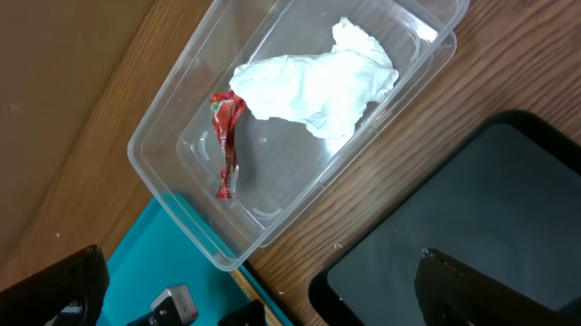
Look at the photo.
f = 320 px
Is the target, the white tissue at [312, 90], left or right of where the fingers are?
right
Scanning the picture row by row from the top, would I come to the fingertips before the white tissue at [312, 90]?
no
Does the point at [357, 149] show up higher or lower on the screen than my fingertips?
higher
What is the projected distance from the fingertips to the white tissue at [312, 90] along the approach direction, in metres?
0.261 m
